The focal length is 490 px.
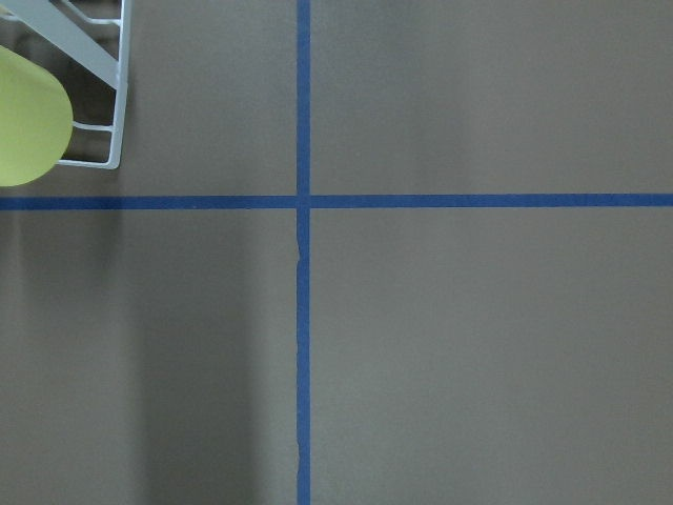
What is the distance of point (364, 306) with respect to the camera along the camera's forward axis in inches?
14.37

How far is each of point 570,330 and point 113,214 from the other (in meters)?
0.355

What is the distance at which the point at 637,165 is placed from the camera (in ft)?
1.208

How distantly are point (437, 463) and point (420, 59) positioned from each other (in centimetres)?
30.5

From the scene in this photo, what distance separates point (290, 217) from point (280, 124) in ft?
0.229

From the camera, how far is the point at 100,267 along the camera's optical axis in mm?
361

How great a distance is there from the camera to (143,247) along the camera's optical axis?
0.362m

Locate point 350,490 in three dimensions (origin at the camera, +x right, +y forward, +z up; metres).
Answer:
(0.010, 0.365, -0.180)

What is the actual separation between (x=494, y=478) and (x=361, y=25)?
1.169 ft

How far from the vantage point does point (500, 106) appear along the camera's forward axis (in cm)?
36.8

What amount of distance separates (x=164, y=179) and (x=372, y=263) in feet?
0.550

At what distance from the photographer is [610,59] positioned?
1.213ft

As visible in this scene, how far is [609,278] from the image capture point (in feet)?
1.211

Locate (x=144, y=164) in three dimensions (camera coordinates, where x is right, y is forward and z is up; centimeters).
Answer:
(-14.4, 36.3, 6.4)

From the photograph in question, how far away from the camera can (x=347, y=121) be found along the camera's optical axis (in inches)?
14.39

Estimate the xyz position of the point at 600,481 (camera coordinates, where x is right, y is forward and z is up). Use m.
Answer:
(0.201, 0.370, -0.176)

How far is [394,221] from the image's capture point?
1.199 feet

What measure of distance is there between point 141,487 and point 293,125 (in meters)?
0.293
